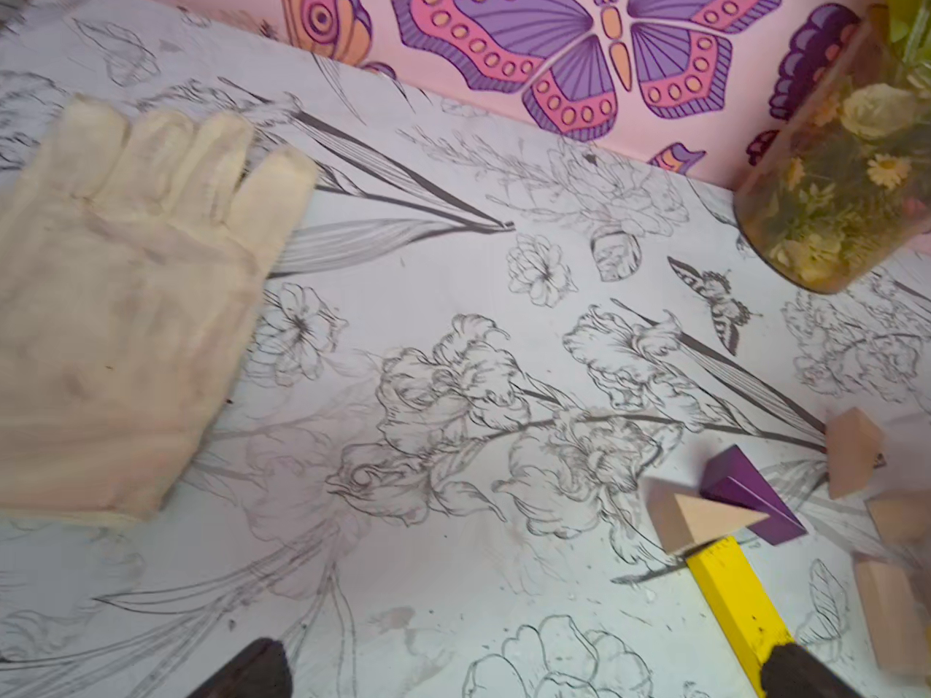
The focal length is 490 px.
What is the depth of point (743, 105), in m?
0.466
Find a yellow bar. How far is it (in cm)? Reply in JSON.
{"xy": [753, 626], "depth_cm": 26.8}
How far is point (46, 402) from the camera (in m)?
0.215
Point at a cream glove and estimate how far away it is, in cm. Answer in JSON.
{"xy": [43, 374], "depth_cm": 22.0}
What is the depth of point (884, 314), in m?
0.503
